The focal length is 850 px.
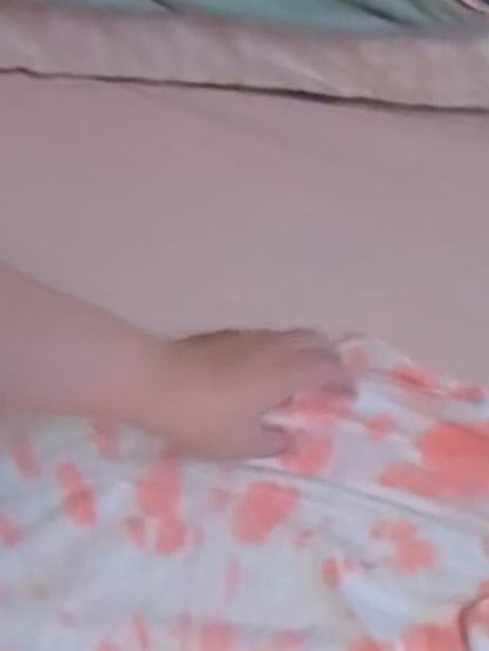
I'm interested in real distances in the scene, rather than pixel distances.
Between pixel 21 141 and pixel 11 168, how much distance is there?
0.087ft

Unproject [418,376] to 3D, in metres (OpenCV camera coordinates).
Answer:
(0.134, 0.035, 0.670)

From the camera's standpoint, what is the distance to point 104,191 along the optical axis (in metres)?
0.779

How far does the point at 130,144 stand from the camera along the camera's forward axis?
76.8cm

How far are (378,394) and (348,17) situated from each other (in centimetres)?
29.2

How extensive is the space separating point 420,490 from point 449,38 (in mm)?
345

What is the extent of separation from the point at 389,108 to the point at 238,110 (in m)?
0.139

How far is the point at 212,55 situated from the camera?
0.699 meters

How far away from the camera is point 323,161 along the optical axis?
769 millimetres

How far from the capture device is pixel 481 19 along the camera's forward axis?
23.55 inches

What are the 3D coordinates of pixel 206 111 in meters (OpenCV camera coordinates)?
(-0.035, -0.200, 0.765)

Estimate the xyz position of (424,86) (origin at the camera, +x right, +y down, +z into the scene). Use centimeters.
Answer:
(15.7, -20.9, 71.3)

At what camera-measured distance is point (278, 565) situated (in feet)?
2.061

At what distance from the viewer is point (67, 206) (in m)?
0.781

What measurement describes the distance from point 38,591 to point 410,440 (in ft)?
0.923

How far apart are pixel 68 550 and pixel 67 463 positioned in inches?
2.22

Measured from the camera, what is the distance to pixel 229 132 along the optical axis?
0.766m

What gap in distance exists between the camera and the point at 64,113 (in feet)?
2.490
